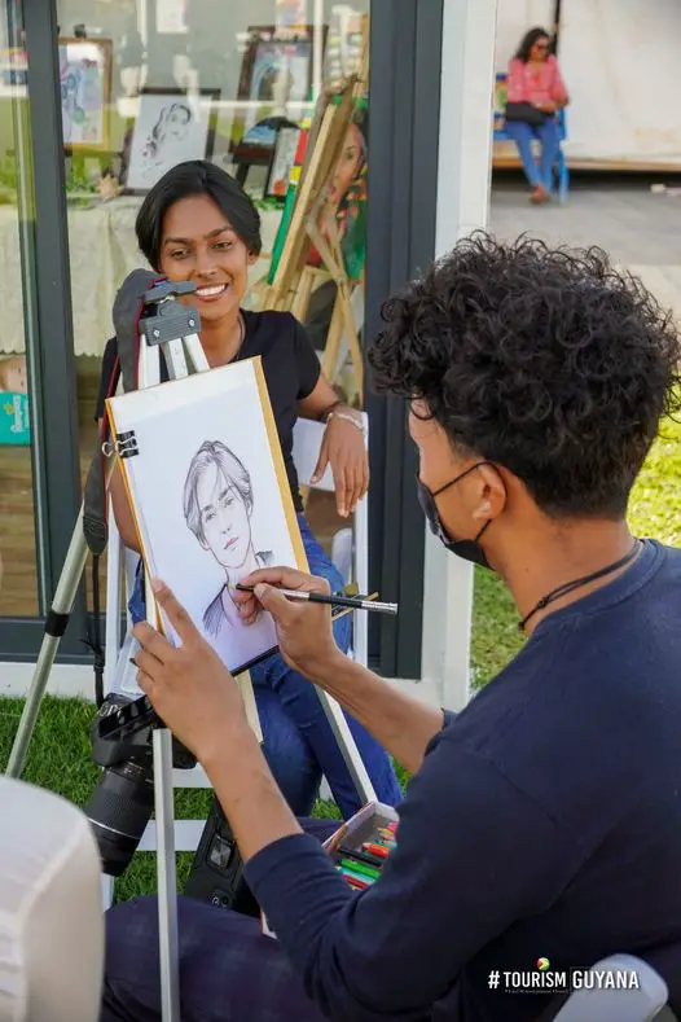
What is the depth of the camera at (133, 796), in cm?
195.9
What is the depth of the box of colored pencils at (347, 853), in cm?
155.4
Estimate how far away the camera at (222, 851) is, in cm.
185.0
